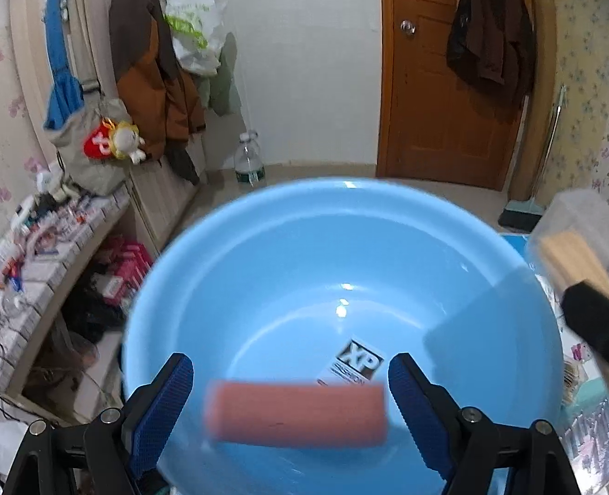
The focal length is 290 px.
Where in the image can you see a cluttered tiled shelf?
(36, 266)

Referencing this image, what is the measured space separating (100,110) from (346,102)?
1.16 m

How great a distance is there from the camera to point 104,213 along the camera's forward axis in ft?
2.38

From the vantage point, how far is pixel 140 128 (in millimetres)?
745

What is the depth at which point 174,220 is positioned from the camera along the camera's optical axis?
4.023ft

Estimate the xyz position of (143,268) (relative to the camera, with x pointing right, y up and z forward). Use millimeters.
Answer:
(-627, -67, 983)

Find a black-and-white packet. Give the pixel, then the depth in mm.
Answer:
(358, 361), 212 mm

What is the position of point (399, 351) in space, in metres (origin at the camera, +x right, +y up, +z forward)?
(0.080, -0.085, 0.216)

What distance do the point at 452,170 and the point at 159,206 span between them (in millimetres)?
1607

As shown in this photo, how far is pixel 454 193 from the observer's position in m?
1.52

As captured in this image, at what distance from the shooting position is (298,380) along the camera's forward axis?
0.20 metres

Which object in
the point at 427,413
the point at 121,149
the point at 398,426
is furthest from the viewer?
the point at 121,149

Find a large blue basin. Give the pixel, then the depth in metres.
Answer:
(244, 262), 0.226 metres

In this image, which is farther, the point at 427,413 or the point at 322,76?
the point at 322,76

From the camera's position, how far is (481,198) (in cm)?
149.4

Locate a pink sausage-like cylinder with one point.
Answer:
(295, 412)

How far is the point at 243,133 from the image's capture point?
4.873 feet

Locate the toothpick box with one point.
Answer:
(586, 243)

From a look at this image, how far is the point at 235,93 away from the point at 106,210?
0.82m

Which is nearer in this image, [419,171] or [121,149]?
[121,149]

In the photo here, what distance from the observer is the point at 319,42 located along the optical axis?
3.758 ft

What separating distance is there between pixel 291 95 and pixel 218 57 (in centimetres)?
53.6
